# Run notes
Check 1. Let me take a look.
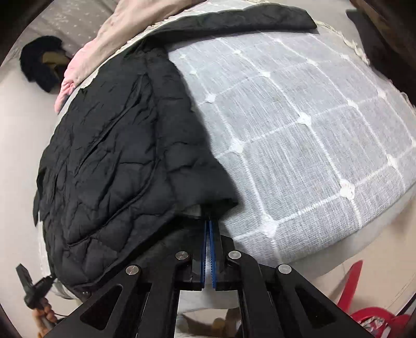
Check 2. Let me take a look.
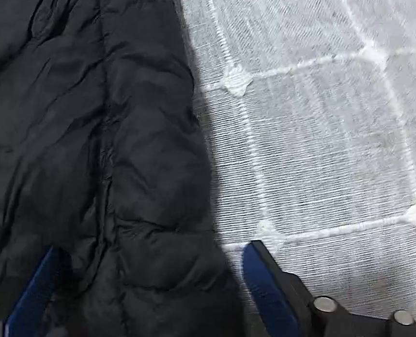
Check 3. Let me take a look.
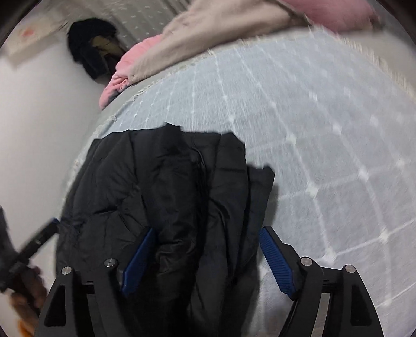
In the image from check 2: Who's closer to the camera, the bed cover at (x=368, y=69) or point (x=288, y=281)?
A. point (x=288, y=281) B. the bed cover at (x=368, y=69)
A
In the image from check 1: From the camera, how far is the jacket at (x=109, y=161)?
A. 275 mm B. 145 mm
B
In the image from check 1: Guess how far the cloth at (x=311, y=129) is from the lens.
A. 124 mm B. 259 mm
A
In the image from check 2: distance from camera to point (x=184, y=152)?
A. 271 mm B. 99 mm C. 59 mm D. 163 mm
B
